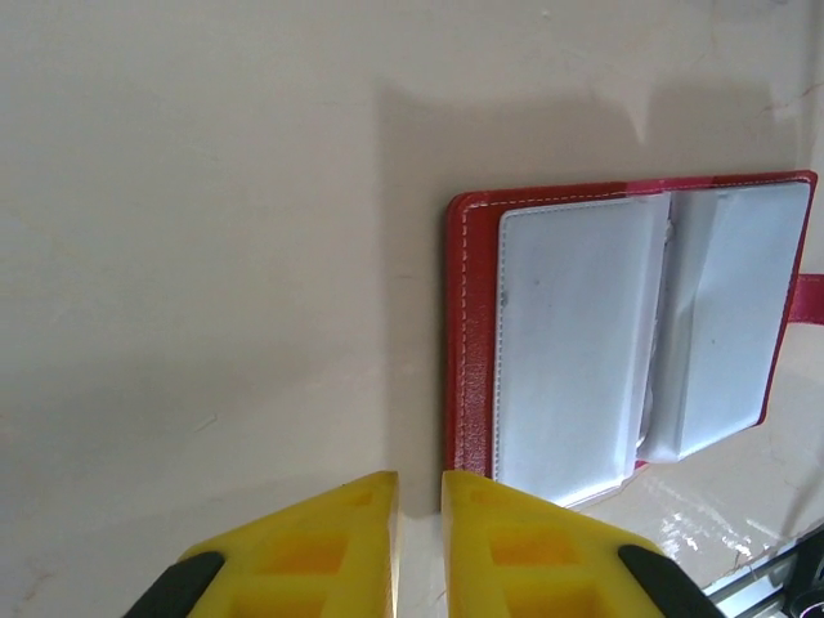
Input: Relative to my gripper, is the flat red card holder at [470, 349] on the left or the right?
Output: It's right for the flat red card holder at [470, 349].
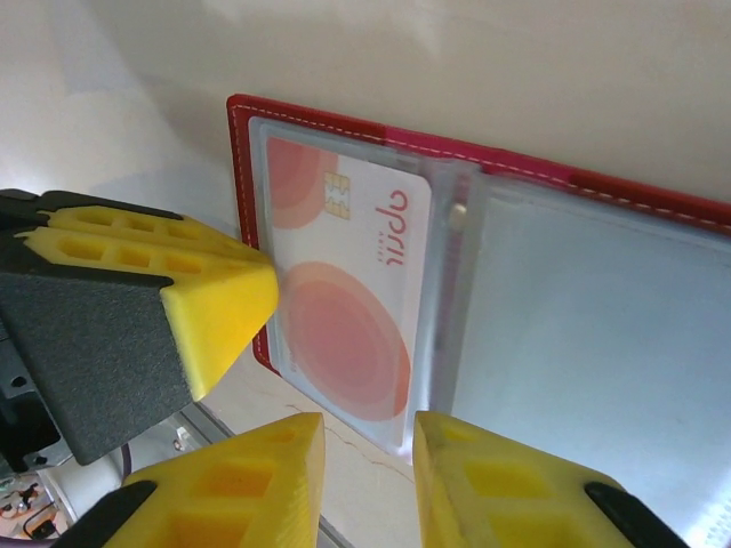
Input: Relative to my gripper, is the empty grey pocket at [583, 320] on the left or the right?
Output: It's right for the empty grey pocket at [583, 320].
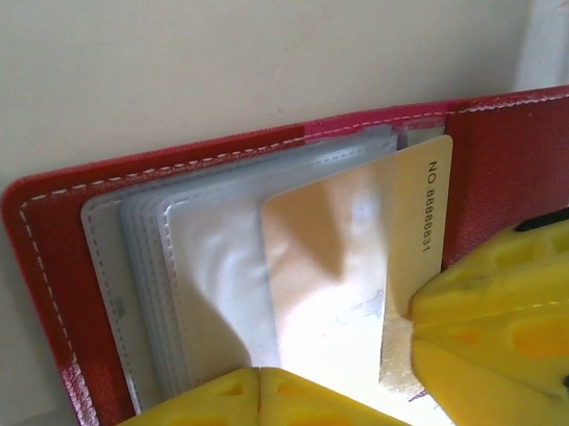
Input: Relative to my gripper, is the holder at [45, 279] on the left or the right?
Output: It's left for the holder at [45, 279].
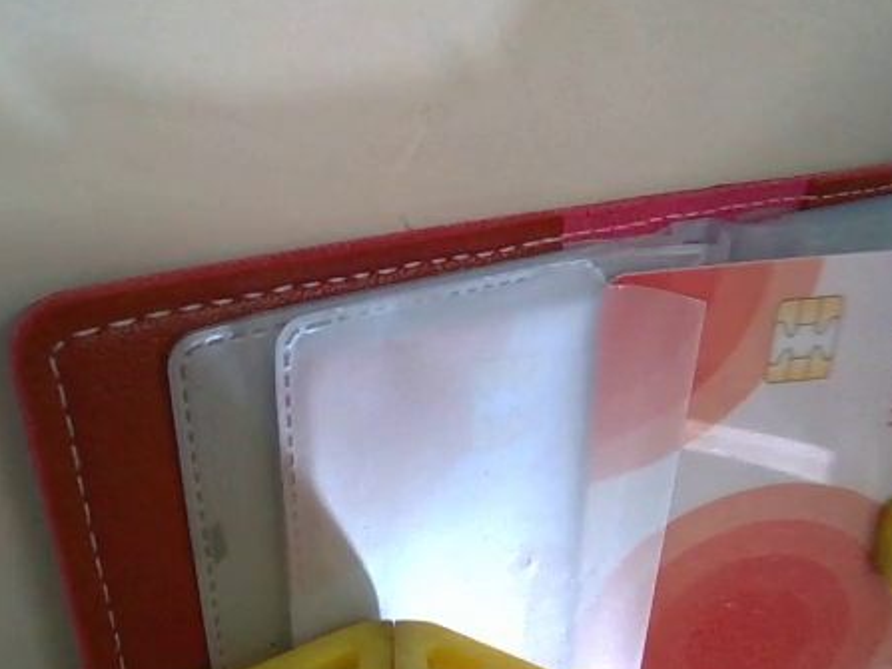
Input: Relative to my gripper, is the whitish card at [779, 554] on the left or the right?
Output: It's right for the whitish card at [779, 554].
